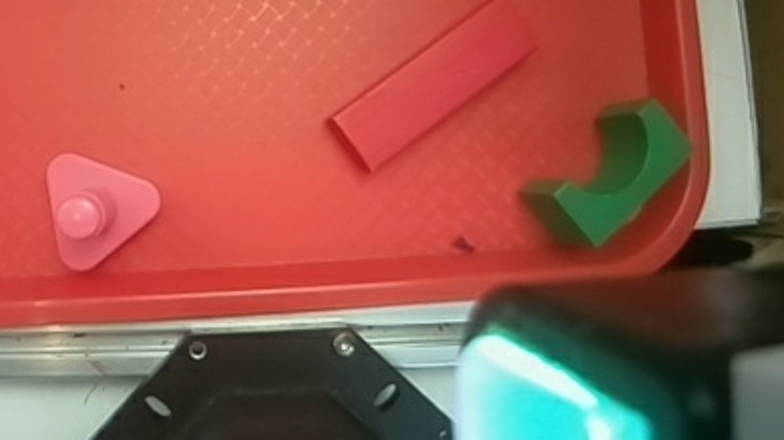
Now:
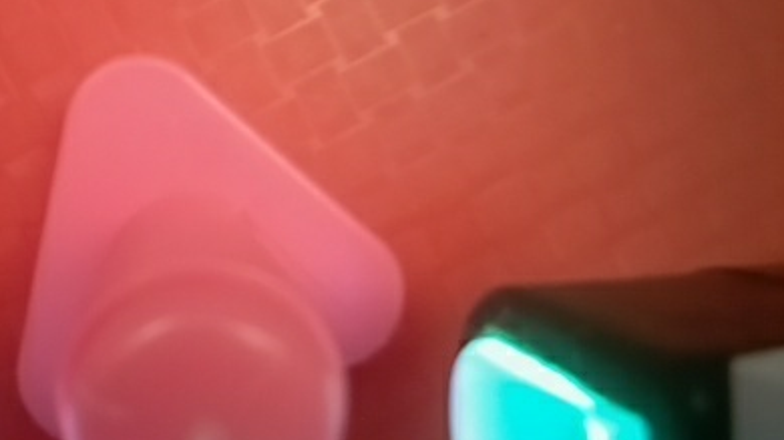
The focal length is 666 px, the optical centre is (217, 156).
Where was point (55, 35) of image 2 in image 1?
[36, 154]
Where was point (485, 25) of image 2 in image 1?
[166, 101]
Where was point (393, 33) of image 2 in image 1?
[137, 115]
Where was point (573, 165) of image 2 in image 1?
[211, 133]
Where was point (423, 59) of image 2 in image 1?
[150, 119]
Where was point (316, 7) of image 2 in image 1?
[111, 116]
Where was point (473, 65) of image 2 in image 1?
[167, 115]
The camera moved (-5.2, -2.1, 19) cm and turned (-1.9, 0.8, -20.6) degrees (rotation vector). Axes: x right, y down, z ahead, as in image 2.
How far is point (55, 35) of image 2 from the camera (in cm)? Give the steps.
Match in image 1: (36, 154)
Lens distortion: small
With the camera's turn undone = (36, 154) rotated by (1.9, -0.8, 20.6) degrees = (42, 67)
Shift in y = 67 - 35 = 32 px
Pixels from centre = 67 - 156 = -89 px
Depth = (focal length * move down - pixels from centre * move ahead) / shift = (666 * (-2.1) - (-89) * 19) / 32 = (-1398.6 - (-1691)) / 32 = 292.4 / 32 = 9.1 cm
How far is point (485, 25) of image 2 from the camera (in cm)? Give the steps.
Match in image 1: (166, 101)
Lens distortion: small
With the camera's turn undone = (166, 101) rotated by (1.9, -0.8, 20.6) degrees = (183, 63)
Shift in x = 183 - 485 = -302 px
Pixels from centre = 183 - 217 = -34 px
Depth = (focal length * move right - pixels from centre * move ahead) / shift = (666 * (-5.2) - (-34) * 19) / (-302) = (-3463.2 - (-646)) / (-302) = -2817.2 / (-302) = 9.3 cm
